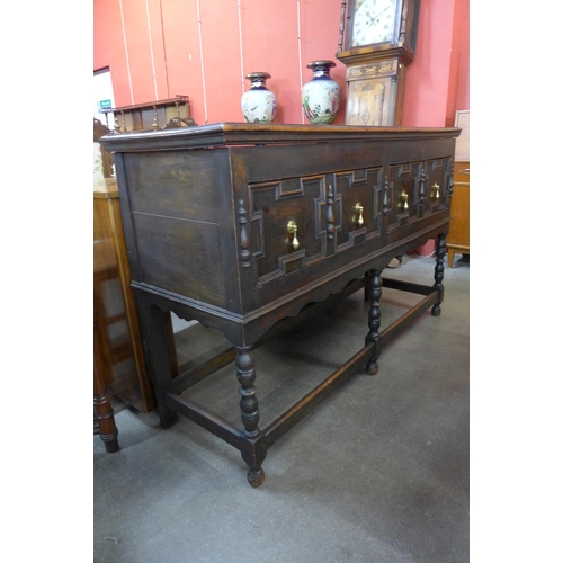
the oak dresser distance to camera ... 6.2 feet
